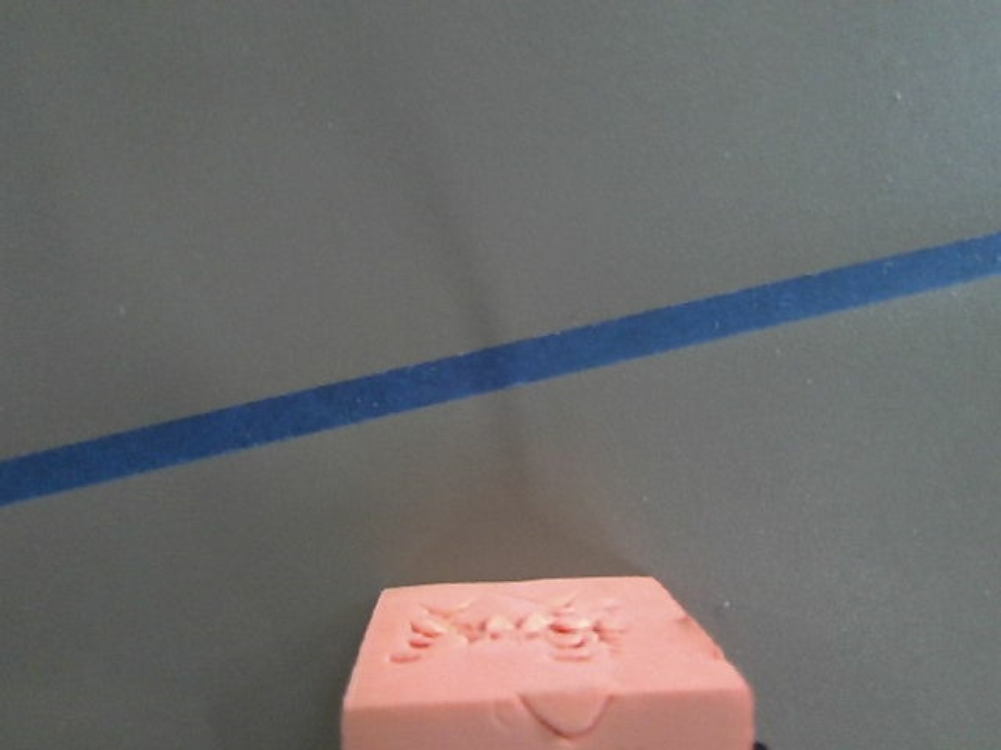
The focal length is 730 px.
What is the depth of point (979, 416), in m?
0.169
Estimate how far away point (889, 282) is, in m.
0.168
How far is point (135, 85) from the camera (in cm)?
15.8
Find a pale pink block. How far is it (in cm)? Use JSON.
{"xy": [560, 663], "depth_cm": 11.6}
